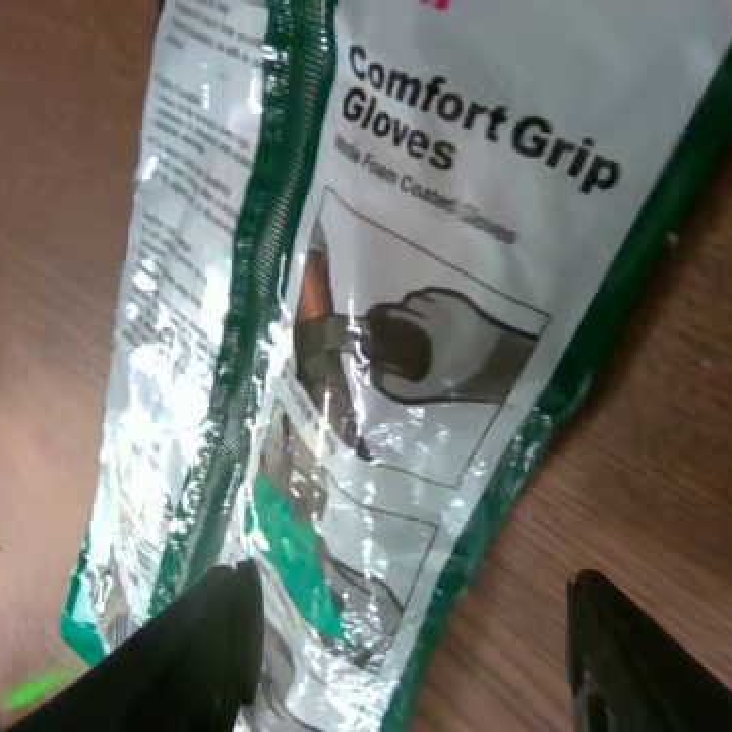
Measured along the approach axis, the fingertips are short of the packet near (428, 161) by 40mm.
